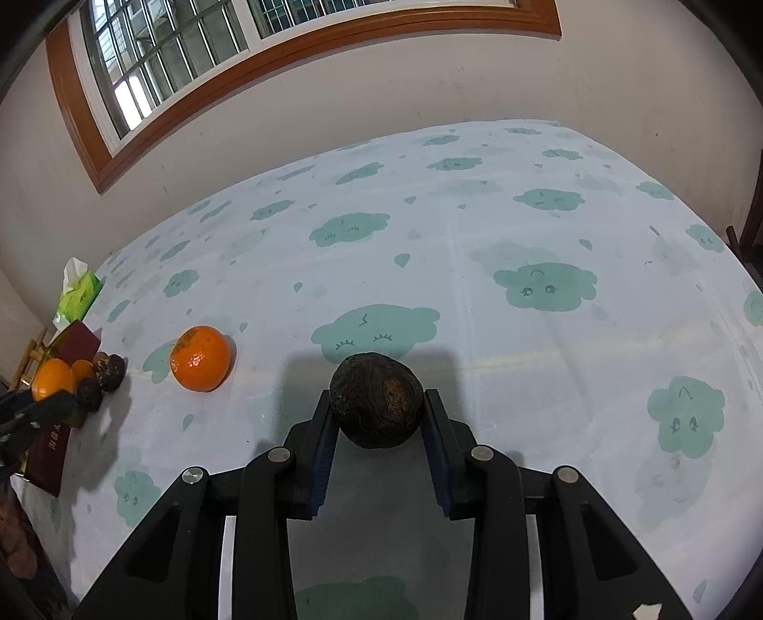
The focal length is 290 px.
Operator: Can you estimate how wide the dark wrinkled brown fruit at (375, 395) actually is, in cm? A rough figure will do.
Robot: 3 cm
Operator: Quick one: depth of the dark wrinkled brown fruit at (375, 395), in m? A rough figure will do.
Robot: 0.10 m
